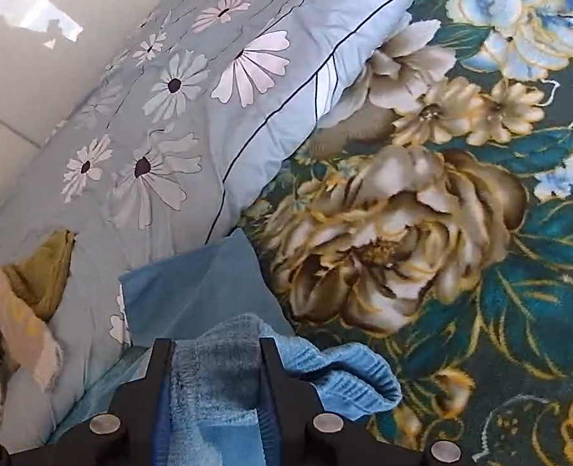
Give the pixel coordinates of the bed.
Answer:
(187, 90)

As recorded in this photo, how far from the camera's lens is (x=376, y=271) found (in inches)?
12.05

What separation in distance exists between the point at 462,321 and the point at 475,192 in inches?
3.99

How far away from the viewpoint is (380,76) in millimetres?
405

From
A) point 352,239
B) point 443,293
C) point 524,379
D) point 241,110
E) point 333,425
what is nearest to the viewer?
point 333,425

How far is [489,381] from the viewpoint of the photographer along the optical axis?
0.714 feet

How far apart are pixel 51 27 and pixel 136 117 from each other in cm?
105.1

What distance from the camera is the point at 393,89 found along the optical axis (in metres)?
0.385

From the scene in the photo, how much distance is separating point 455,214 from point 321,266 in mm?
124

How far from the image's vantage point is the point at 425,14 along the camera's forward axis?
40.1 cm

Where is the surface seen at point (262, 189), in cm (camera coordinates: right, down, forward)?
(-2.5, -4.7, 42.4)

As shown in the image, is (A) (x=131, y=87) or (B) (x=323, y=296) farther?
(A) (x=131, y=87)

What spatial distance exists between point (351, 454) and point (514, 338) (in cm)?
20.6

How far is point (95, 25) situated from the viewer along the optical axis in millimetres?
1350

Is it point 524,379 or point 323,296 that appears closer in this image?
point 524,379

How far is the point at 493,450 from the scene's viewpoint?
19.3 centimetres

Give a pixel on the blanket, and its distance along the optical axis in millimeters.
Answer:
[533,257], 237 millimeters

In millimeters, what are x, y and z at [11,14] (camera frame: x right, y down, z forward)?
(-1043, -910, 1109)

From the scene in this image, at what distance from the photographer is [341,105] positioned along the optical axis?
420 mm
